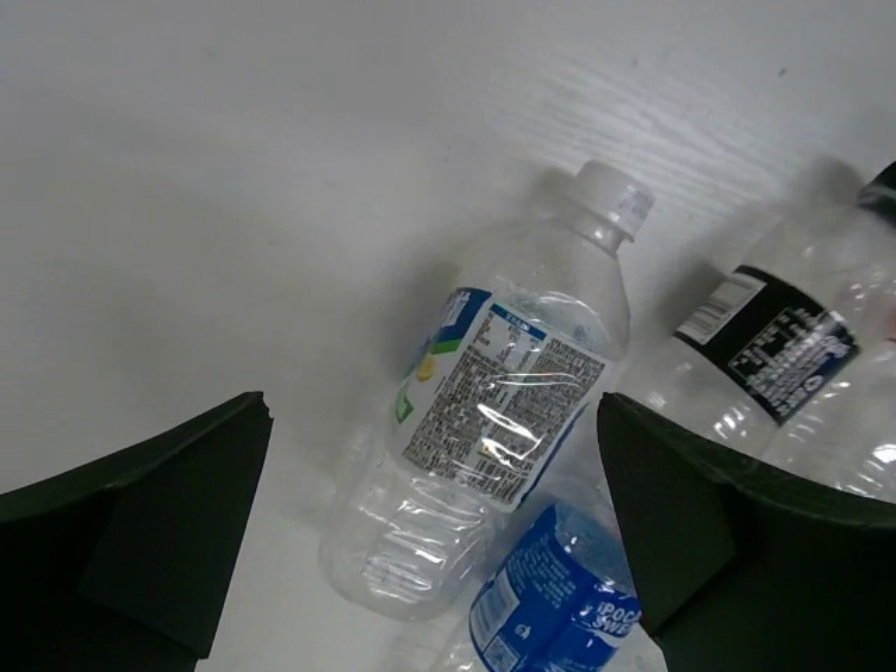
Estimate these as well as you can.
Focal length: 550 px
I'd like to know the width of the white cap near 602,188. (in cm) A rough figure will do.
~2 centimetres
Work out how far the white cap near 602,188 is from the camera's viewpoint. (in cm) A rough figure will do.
~21 centimetres
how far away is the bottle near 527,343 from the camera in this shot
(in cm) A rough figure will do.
~19 centimetres
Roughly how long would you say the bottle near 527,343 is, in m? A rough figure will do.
~0.20 metres
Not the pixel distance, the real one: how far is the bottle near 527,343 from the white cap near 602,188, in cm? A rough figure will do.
~7 centimetres
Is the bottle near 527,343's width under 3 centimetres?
no
